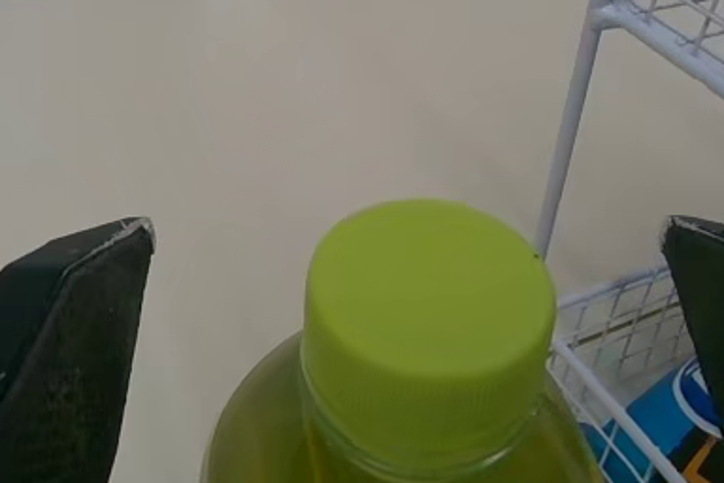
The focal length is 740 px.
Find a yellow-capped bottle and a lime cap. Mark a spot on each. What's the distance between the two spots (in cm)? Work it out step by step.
Yellow-capped bottle: at (402, 472), depth ≈ 8.1 cm
Lime cap: at (430, 297), depth ≈ 7.9 cm
Offset across the image ≈ 2.0 cm
Depth offset = 8.1 − 7.9 = 0.2 cm
Distance = √(offset across the image² + depth offset²) = √(2.0² + 0.2²) = 2.0 cm
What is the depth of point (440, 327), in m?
0.076
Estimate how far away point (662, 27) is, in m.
0.152
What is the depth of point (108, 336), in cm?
8.2
